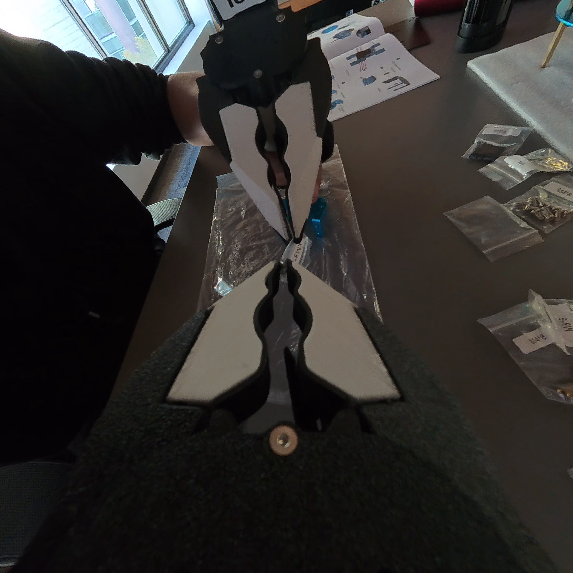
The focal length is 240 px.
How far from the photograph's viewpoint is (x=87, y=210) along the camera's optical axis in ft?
1.020

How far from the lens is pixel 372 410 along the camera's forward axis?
61 mm

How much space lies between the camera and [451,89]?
0.311 metres

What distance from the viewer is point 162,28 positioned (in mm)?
2930

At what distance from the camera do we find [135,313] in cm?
37.3

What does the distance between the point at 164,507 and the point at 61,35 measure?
3013 mm

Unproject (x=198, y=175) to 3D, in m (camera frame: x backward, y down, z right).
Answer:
(-0.397, -0.184, -0.146)

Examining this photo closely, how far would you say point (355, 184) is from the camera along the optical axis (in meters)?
0.275

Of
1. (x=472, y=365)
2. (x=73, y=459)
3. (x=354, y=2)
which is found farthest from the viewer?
(x=354, y=2)

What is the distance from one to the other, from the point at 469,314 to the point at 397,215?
0.368ft

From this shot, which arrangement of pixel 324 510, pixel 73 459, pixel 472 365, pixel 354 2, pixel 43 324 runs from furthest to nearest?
pixel 354 2 → pixel 73 459 → pixel 43 324 → pixel 472 365 → pixel 324 510

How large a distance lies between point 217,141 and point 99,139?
298mm

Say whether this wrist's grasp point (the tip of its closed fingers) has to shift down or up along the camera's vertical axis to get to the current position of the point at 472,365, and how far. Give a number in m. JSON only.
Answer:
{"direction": "down", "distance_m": 0.067}

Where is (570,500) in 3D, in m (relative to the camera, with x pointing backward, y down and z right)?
(-0.118, 0.105, 0.140)

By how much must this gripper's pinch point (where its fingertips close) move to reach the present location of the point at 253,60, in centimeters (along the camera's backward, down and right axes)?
(-0.6, -13.4, -2.1)

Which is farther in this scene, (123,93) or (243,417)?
(123,93)

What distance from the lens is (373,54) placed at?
1.347ft

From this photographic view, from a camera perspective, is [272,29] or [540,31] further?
[540,31]

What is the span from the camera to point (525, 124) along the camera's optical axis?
0.804ft

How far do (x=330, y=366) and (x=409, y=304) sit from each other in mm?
144

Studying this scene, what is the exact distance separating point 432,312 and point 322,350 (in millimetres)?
144

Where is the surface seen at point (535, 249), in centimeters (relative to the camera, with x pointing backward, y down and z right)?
(-18.2, -2.8, 18.8)

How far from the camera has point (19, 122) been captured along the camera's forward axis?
0.844 ft

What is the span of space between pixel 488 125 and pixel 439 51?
21.3cm

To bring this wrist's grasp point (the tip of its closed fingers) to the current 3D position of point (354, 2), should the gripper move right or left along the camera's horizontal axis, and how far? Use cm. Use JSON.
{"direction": "right", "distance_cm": 23.3}

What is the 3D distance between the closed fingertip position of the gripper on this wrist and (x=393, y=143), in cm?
24.7

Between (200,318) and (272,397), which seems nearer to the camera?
(200,318)
